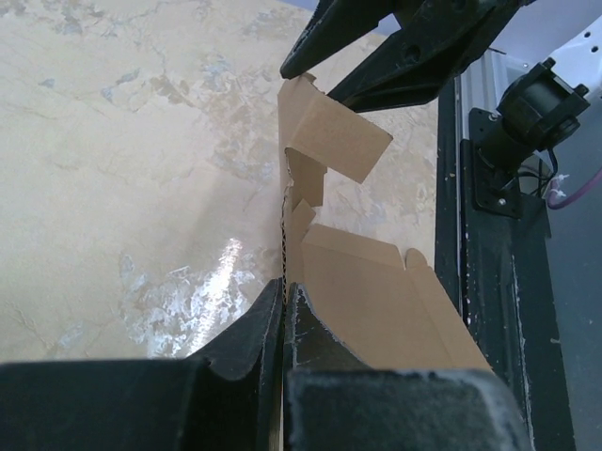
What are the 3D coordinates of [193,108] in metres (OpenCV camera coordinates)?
(-0.150, -0.159, 0.482)

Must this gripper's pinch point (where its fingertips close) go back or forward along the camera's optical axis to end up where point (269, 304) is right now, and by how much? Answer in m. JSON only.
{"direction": "back", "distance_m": 0.035}

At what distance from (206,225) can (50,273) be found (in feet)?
0.505

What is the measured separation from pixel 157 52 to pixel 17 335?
0.403m

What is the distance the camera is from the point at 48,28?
0.499 meters

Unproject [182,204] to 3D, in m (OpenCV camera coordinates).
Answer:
(-0.139, -0.027, 0.411)

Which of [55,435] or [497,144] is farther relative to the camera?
[497,144]

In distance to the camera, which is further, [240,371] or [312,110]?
[312,110]

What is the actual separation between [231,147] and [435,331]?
12.47 inches

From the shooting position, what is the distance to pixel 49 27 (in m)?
0.501

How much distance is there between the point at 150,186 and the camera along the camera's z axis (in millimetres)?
414

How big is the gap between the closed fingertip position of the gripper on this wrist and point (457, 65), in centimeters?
14.5

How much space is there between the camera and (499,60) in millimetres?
681

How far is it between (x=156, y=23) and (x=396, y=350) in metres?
0.567

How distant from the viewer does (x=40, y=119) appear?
0.427 meters

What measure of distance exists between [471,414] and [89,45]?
62.5cm

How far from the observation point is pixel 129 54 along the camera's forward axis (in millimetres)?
507

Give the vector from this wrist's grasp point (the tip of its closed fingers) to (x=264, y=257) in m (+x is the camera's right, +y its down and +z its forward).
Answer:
(-0.038, 0.008, 0.252)

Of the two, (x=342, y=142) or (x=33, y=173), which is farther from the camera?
(x=33, y=173)

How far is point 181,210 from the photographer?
0.407 m

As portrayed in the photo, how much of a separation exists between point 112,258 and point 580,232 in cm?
59.7

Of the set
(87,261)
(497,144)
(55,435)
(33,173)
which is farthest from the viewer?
(497,144)

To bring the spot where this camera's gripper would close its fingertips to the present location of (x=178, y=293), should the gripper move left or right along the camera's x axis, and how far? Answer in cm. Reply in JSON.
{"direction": "left", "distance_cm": 12.0}

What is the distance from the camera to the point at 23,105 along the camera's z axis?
0.432 meters

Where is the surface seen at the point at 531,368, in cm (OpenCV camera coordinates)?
(24.3, 15.1, 39.1)

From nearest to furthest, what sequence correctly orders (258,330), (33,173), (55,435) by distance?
(55,435) < (258,330) < (33,173)

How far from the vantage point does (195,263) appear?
381 mm
